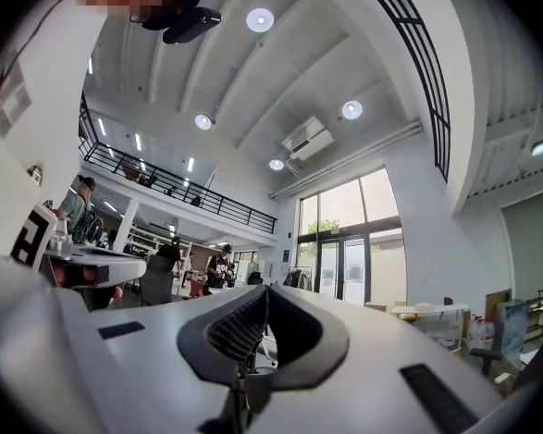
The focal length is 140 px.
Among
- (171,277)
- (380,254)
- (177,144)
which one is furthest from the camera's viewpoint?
(177,144)

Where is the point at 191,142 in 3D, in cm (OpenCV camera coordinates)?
(-365.3, -336.9, 538.8)

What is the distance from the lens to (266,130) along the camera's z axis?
5.074 meters

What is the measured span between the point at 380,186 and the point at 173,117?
866.4 cm

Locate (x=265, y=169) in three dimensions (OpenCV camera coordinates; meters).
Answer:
(-0.337, -2.460, 7.040)

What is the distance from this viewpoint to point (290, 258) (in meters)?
5.311

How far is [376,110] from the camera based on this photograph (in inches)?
127.84

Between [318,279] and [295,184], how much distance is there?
12.464 feet

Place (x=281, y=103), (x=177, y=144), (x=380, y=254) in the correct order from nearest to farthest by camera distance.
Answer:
1. (x=380, y=254)
2. (x=281, y=103)
3. (x=177, y=144)

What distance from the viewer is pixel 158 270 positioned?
1424 millimetres

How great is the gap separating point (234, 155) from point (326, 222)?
509.7cm

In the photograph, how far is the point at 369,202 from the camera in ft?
12.682

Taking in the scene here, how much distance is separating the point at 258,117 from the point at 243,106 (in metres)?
0.683

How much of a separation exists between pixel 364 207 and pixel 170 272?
503.1 centimetres

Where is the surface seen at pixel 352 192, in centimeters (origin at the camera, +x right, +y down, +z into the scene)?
(285.8, -87.8, 446.1)

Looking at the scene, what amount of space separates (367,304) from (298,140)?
4.999m

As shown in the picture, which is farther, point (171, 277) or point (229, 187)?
point (229, 187)

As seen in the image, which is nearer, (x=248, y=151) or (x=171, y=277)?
(x=171, y=277)

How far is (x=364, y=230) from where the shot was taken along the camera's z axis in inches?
146.43

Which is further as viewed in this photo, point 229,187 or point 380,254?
point 229,187

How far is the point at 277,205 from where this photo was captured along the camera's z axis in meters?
7.075

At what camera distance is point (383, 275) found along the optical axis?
2.980 metres

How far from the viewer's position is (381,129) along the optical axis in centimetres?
347.6
